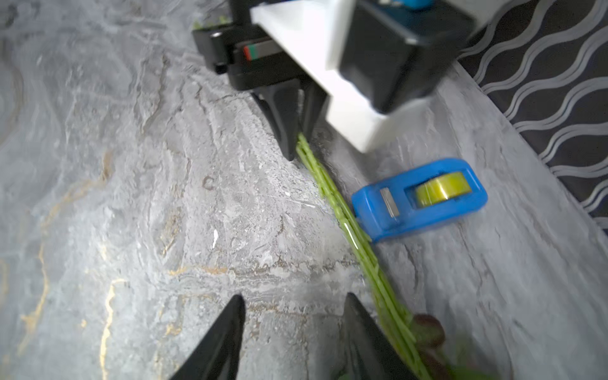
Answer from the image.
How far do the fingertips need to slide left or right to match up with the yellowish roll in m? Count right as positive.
+0.133
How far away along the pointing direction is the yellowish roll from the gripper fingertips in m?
0.107
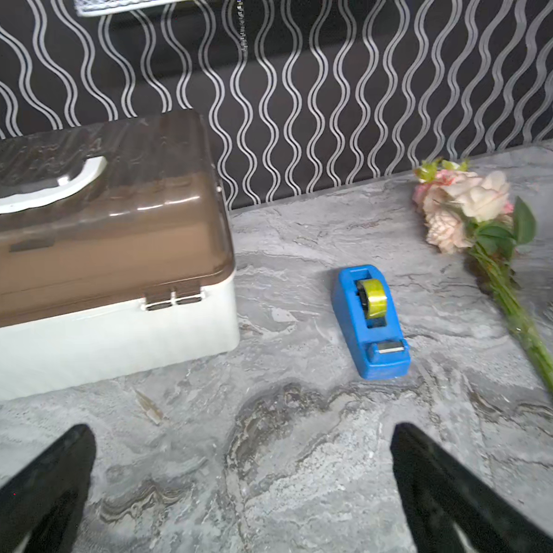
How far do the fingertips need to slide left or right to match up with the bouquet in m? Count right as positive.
+0.303
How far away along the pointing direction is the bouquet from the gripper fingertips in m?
0.325
